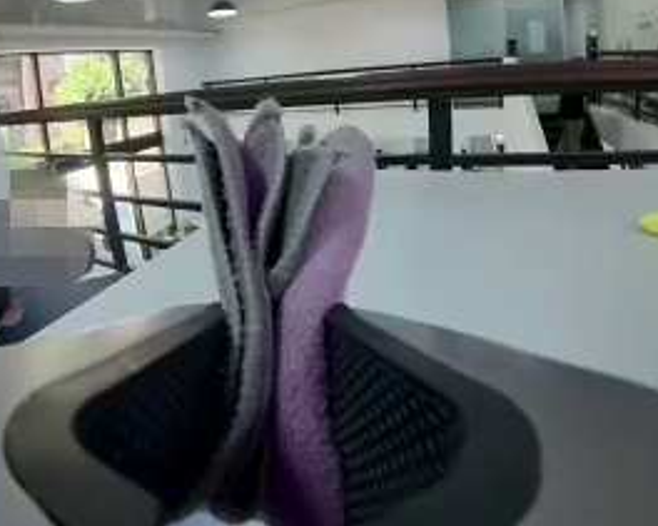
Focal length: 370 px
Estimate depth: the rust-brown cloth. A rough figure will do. I don't see the rust-brown cloth anywhere in the frame.
Looking at this photo, what's the depth of the cloth? A rough figure will do. Approx. 10 cm.
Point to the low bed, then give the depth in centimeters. I can't tell, because I don't see any low bed.
please estimate depth for the spot at pixel (240, 292)
A rough figure will do. Approx. 10 cm.
